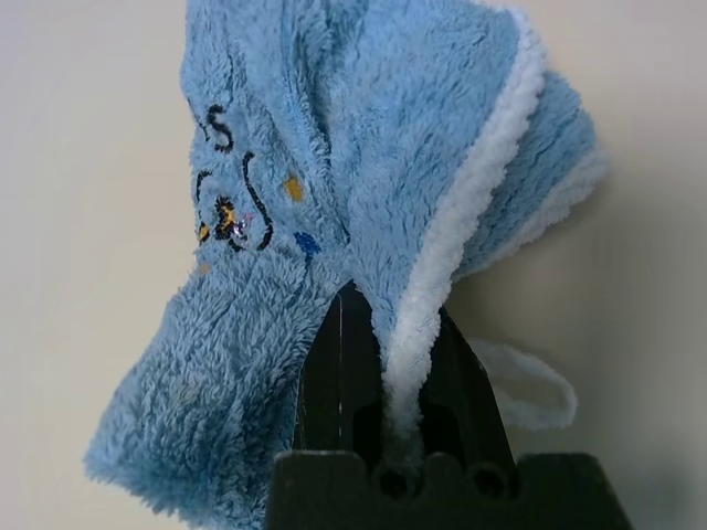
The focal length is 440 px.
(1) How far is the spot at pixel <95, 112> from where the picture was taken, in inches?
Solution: about 7.6 inches
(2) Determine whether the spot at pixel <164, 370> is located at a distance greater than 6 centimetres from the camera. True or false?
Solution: true
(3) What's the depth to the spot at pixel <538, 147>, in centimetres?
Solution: about 10.5 centimetres
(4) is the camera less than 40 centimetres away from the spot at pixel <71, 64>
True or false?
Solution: true
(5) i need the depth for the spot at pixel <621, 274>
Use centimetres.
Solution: about 13.0 centimetres
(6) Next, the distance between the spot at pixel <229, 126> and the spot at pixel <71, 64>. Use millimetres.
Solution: about 127 millimetres
